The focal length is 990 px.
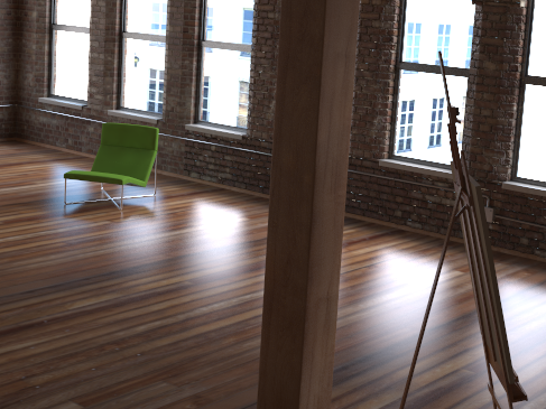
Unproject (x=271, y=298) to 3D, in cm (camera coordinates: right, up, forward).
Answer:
(0, -50, 532)

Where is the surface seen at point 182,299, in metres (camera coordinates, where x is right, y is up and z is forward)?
(-0.69, -0.72, 7.70)

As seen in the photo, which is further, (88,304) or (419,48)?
(419,48)

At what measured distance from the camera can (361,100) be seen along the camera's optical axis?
1062 centimetres

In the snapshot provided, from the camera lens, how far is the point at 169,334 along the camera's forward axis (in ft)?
22.7

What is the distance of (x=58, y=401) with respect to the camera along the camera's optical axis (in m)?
5.75

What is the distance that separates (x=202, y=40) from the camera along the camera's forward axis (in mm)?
12286

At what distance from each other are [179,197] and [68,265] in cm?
305

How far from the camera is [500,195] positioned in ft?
31.7

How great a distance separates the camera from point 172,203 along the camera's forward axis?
11.1 meters

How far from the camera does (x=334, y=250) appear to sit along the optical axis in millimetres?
5289

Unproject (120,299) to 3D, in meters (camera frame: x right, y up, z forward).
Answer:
(-1.15, -0.71, 7.62)

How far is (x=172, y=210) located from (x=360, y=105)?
2.31m

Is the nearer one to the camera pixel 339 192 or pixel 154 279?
pixel 339 192

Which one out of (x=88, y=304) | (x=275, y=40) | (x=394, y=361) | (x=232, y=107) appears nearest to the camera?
(x=394, y=361)

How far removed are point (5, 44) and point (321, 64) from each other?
10.3 m

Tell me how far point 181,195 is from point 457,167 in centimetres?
709

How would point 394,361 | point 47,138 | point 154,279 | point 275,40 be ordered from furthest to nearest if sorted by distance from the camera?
point 47,138 > point 275,40 > point 154,279 > point 394,361

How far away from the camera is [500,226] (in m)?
9.71

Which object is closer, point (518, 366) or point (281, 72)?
point (281, 72)

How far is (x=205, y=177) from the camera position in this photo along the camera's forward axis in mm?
12280

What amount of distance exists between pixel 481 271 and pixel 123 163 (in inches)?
276

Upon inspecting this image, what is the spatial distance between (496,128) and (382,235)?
1.59 metres
